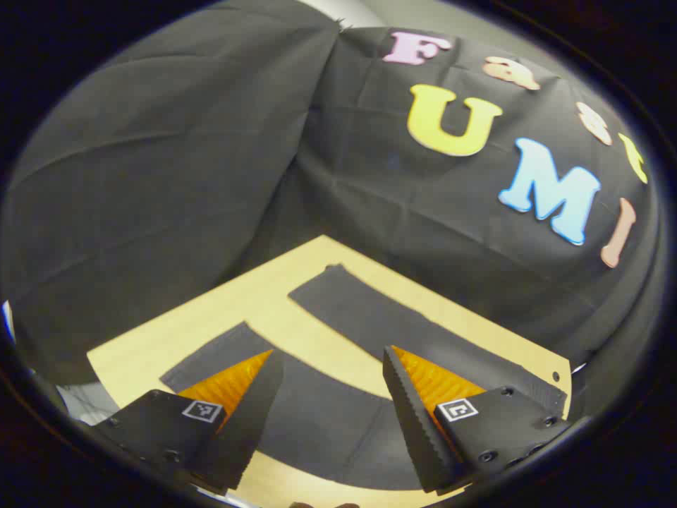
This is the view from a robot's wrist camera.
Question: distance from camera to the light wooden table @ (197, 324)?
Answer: About 39.4 centimetres

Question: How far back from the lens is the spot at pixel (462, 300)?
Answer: About 88.0 centimetres

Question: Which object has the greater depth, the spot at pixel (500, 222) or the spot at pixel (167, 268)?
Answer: The spot at pixel (167, 268)

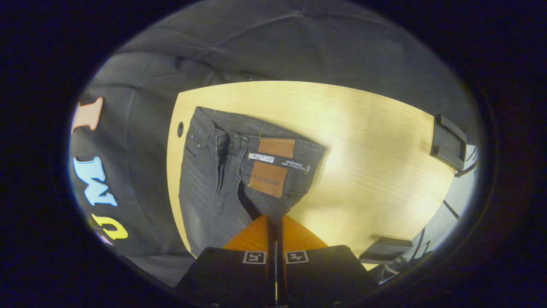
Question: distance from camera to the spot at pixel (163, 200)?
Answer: About 51.8 centimetres

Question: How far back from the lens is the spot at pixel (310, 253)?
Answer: About 6.0 centimetres

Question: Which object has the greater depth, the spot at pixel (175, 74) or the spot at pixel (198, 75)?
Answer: The spot at pixel (198, 75)

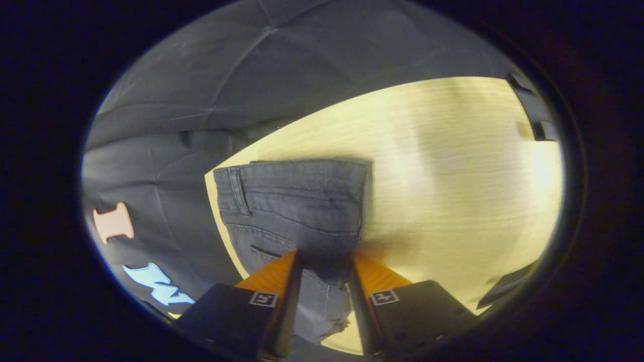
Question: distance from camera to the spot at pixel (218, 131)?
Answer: About 49.9 centimetres

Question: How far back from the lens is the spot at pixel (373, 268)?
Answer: About 9.6 centimetres

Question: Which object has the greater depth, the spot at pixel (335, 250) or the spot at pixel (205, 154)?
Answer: The spot at pixel (205, 154)

